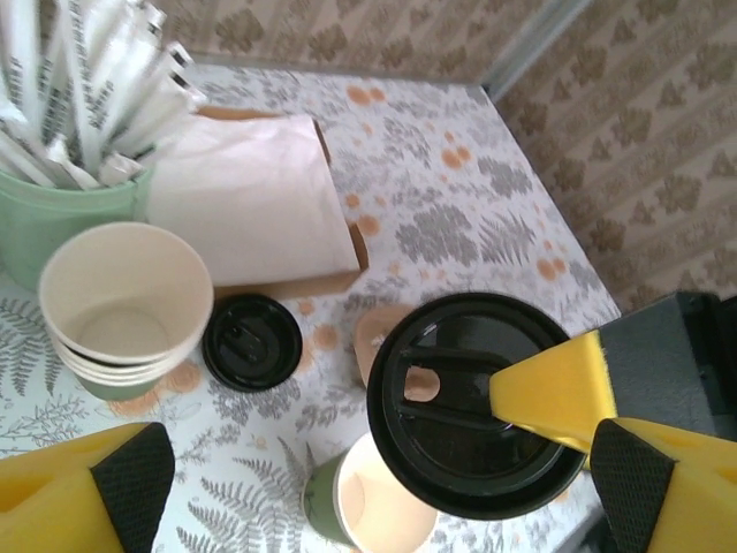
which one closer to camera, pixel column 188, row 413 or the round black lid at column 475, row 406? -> the round black lid at column 475, row 406
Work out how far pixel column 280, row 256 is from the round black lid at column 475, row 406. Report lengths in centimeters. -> 31.1 cm
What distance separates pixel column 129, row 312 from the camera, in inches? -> 13.8 in
